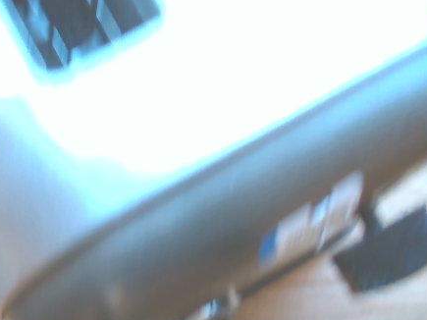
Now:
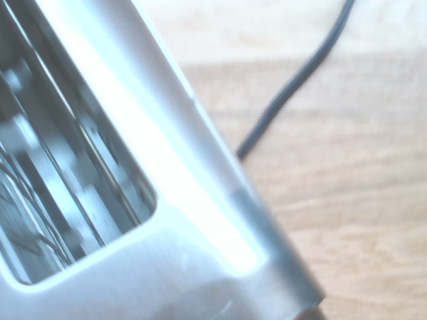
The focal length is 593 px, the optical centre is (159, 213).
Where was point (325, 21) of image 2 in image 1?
out of view
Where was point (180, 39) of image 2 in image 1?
out of view
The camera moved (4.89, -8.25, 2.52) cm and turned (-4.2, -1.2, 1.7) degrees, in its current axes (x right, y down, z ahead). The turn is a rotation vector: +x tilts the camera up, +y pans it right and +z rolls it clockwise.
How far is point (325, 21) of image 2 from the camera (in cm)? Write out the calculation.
Match in image 1: out of view, so can't triangulate
Depth by eye ≈ 33.7 cm
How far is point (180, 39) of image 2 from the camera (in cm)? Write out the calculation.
Match in image 1: out of view, so can't triangulate
Depth by eye ≈ 33.3 cm
